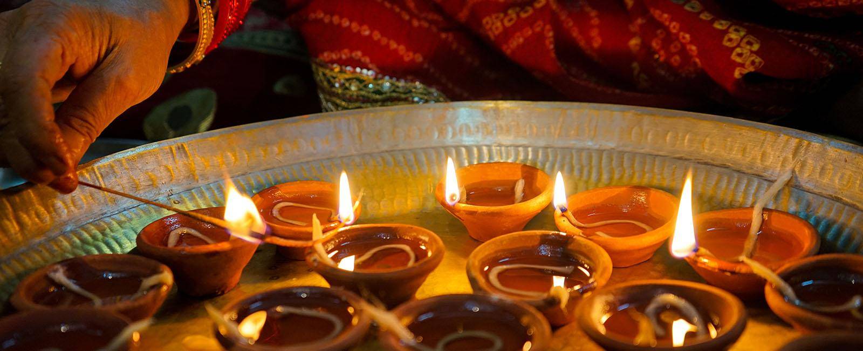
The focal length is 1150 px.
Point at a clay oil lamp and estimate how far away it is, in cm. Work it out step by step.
Location: (97, 285)
Edge pixels: (15, 289), (172, 282)
Span in the image = √((172 - 15)² + (289 - 282)²) = 157 px
True span ≈ 6.8 cm
Distance = focal length · true span / span in the image = 1150 · 6.8 / 157 = 49.8 cm
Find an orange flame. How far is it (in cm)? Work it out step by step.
Location: (684, 224)
Edge pixels: (682, 257), (690, 171)
Span in the image = √((690 - 682)² + (257 - 171)²) = 86 px
True span ≈ 3.9 cm
Distance = focal length · true span / span in the image = 1150 · 3.9 / 86 = 52.2 cm
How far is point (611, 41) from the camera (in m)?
0.763
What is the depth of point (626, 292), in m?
0.480
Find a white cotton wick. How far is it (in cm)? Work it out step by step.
Location: (760, 210)
Edge pixels: (743, 255), (795, 162)
Span in the image = √((795 - 743)² + (255 - 162)²) = 107 px
True span ≈ 5.0 cm
Distance = focal length · true span / span in the image = 1150 · 5.0 / 107 = 53.7 cm
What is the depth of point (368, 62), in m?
0.795
